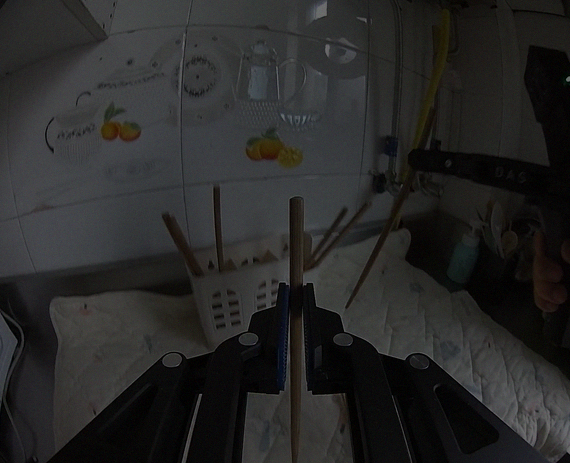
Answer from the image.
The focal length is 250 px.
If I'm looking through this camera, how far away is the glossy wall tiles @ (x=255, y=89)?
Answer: 0.332 m
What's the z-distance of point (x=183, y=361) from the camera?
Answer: 0.065 m
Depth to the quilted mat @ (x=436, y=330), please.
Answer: 0.359 m
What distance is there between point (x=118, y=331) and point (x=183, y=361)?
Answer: 0.387 m
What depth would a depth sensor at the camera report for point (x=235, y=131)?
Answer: 0.349 m
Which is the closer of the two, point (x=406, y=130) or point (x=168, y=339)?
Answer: Point (x=168, y=339)
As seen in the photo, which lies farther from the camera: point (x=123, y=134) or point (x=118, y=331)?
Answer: Point (x=118, y=331)
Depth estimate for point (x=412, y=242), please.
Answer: 0.594 m
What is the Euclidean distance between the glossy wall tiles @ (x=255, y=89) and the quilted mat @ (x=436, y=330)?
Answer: 0.507 m
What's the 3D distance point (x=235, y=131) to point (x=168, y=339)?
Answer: 0.344 m
